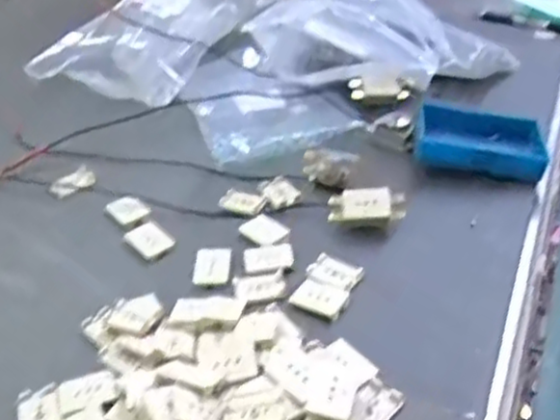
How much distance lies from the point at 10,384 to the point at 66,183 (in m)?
0.216

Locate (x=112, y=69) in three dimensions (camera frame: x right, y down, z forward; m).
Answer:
(-0.181, -0.152, 0.787)

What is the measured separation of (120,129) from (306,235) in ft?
0.805

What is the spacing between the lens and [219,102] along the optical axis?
2.493 feet

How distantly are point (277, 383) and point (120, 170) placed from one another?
0.305m

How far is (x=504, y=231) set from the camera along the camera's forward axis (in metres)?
0.583

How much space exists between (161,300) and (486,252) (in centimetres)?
25.4

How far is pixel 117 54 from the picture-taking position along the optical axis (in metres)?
0.790

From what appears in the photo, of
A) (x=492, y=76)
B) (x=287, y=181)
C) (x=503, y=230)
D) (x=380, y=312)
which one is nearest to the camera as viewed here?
(x=380, y=312)

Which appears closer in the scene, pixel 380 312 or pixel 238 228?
pixel 380 312

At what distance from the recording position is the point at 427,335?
0.515 m

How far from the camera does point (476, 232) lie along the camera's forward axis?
58.9 cm

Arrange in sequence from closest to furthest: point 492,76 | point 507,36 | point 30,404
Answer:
1. point 30,404
2. point 492,76
3. point 507,36

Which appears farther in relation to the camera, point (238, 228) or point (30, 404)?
point (238, 228)

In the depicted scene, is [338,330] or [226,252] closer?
[338,330]

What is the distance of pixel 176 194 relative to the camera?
642 mm

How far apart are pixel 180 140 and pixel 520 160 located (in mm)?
311

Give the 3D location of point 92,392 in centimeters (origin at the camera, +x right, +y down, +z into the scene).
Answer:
(-12.2, 11.9, 47.4)

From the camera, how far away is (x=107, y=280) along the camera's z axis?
56.9cm

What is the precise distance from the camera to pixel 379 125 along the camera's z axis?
69.0cm

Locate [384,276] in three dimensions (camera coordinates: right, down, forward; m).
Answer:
(0.079, 0.051, 0.556)

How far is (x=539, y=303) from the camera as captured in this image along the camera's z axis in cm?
57.9

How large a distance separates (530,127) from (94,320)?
0.413m
